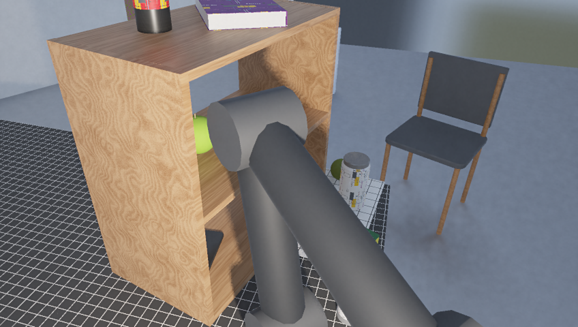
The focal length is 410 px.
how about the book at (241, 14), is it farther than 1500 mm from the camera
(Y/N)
N

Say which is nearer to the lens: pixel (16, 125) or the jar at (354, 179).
the jar at (354, 179)

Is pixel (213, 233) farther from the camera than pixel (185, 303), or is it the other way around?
pixel (213, 233)

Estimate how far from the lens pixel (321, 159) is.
~1145 mm

